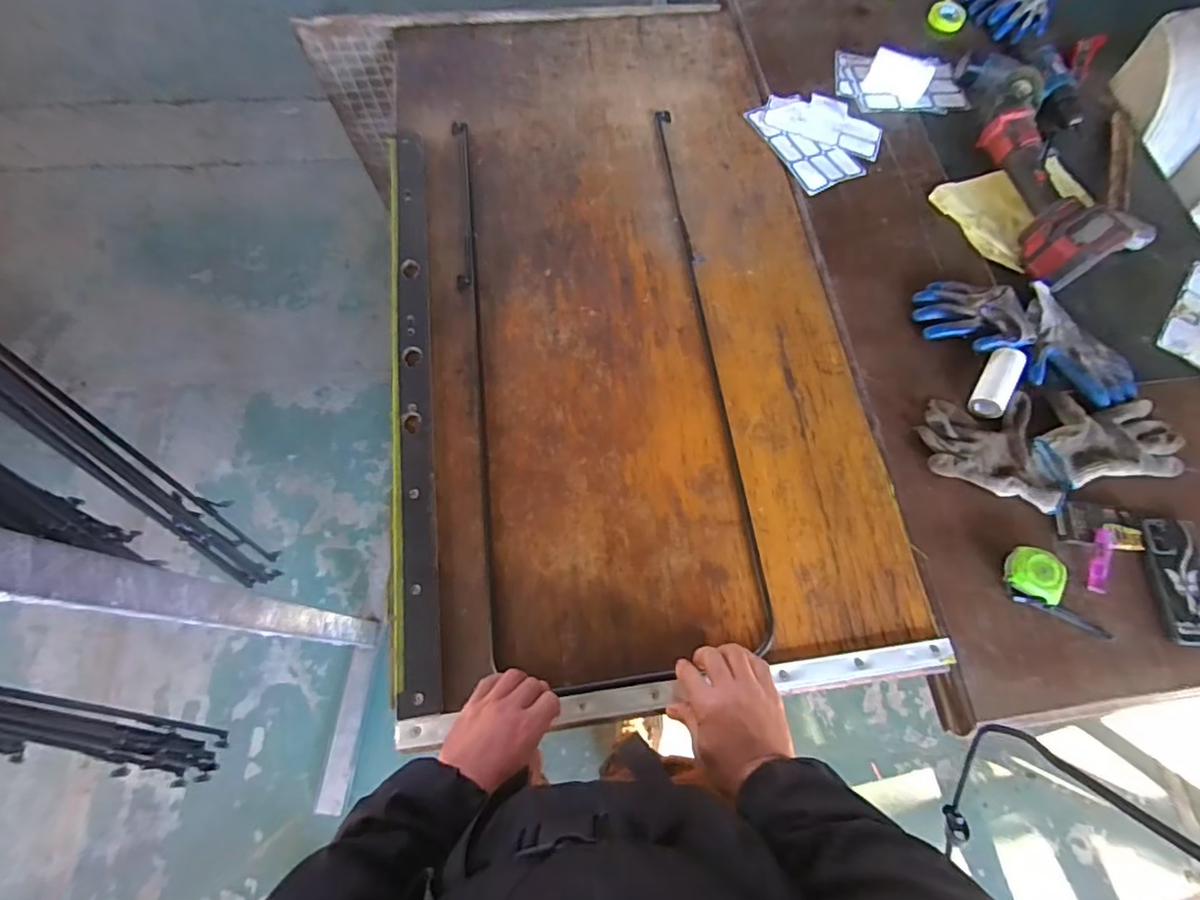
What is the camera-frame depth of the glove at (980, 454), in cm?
71.2
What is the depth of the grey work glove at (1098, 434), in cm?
73.4
